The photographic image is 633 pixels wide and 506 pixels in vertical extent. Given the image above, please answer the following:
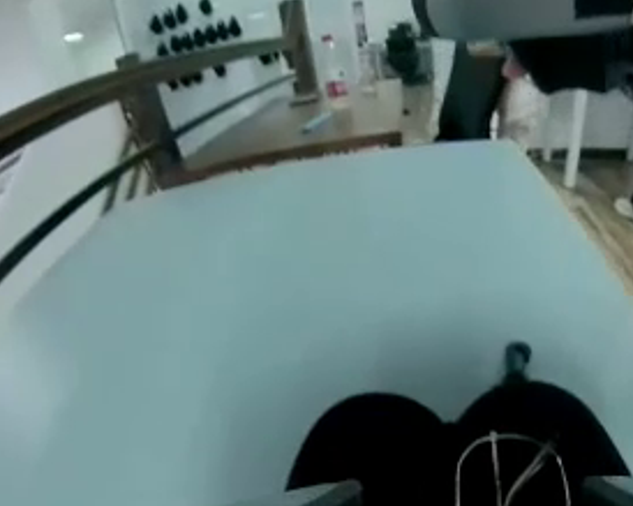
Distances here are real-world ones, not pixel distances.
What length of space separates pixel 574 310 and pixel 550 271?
0.049 meters

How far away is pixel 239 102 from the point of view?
63.59 inches

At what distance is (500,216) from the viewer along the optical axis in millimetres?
328

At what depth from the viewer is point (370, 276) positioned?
31.2 centimetres

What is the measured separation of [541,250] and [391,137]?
0.550 meters

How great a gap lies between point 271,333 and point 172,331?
0.351ft

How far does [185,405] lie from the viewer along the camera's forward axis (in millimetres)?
254

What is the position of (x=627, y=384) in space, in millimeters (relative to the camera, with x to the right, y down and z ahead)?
(178, 77, 139)

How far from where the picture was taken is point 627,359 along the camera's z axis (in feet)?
0.495

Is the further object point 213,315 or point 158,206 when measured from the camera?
point 158,206

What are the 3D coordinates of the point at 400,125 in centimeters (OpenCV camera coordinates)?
(17.6, -29.6, 78.5)

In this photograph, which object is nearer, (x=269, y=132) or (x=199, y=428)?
(x=199, y=428)

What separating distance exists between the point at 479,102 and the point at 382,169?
2.293ft

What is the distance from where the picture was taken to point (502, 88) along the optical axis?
0.902 metres

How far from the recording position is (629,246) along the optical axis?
1.158 meters

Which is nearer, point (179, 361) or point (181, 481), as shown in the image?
point (181, 481)

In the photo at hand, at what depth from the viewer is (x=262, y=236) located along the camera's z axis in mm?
438
